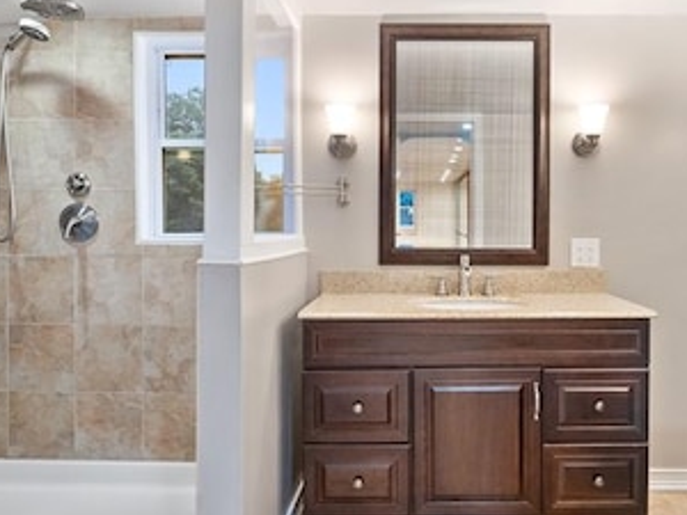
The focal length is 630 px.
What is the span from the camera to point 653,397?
279cm

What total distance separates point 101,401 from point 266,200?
141 centimetres

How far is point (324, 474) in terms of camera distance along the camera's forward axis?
7.52 ft

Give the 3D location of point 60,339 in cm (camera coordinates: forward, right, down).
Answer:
(312, -131, 38)

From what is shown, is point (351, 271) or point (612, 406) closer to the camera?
point (612, 406)

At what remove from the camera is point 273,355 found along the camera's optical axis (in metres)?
2.26

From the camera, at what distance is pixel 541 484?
224 centimetres

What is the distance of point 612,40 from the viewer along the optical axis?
2.73 meters

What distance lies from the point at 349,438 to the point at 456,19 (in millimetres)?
1869

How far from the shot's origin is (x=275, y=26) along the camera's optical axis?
2.45m

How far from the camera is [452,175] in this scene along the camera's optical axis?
2796 mm

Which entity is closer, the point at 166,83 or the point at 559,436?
the point at 559,436

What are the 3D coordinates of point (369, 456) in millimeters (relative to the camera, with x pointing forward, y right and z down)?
(2278, 107, 715)

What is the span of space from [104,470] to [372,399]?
1.56 m

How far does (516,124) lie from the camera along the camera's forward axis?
277 cm

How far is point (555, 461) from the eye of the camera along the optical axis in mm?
2226

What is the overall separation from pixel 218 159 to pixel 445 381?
3.66 feet

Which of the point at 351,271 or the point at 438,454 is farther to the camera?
the point at 351,271

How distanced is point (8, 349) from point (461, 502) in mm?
2234

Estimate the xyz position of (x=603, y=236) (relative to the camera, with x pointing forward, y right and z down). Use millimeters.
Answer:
(2770, 1205, -95)

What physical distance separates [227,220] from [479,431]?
1.18m
